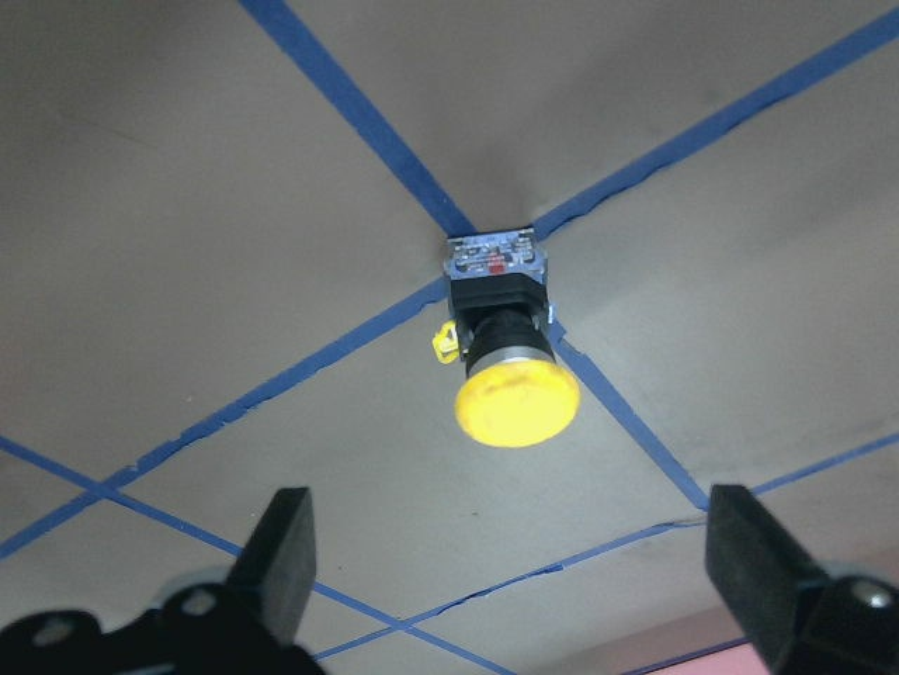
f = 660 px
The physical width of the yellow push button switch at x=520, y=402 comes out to 1.5 inches.
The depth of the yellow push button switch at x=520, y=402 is 7.7 inches.
